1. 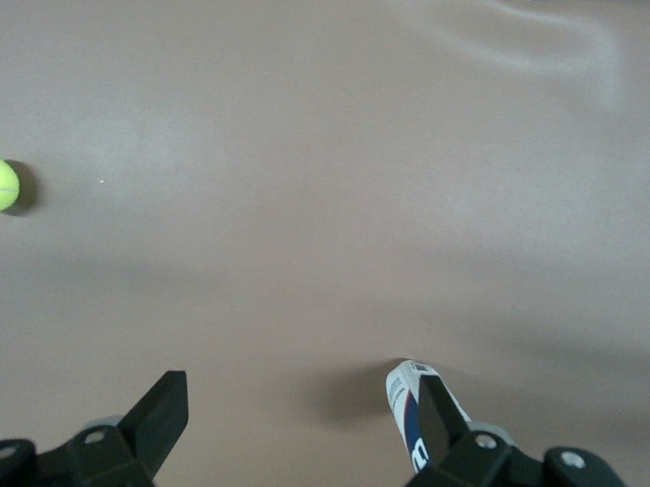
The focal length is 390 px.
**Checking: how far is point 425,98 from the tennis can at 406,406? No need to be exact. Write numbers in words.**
Thirty-seven centimetres.

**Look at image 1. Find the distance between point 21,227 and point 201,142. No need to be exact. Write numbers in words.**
Twenty-five centimetres.

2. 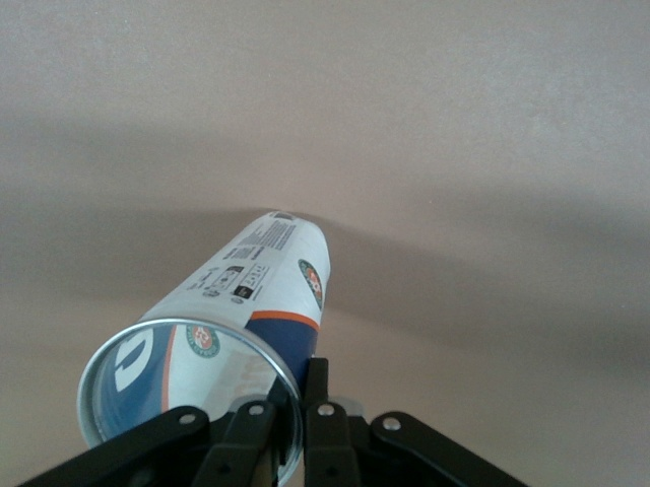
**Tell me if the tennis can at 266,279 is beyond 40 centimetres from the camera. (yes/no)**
No.

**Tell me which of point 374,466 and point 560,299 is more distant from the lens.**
Point 560,299.

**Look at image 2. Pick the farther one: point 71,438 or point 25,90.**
Point 71,438.

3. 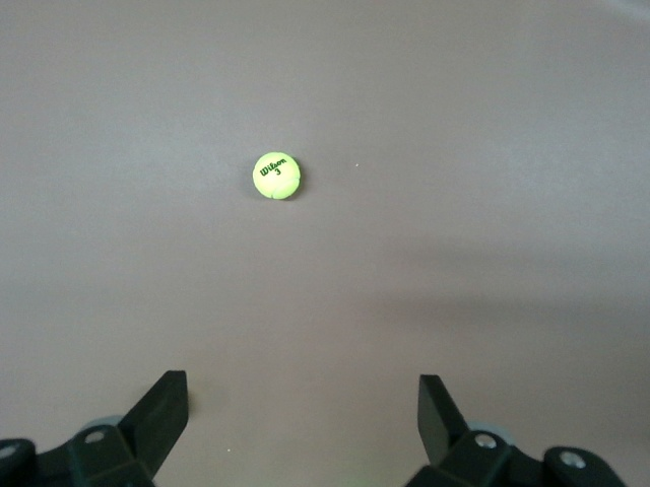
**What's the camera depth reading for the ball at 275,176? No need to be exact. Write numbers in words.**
Fifty-six centimetres.

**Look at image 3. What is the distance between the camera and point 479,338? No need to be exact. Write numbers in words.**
Sixty-four centimetres.

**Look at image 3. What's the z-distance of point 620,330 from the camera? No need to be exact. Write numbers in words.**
Sixty-four centimetres.

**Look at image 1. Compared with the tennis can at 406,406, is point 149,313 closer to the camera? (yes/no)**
No.

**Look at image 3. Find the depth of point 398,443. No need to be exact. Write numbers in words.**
Sixty-seven centimetres.

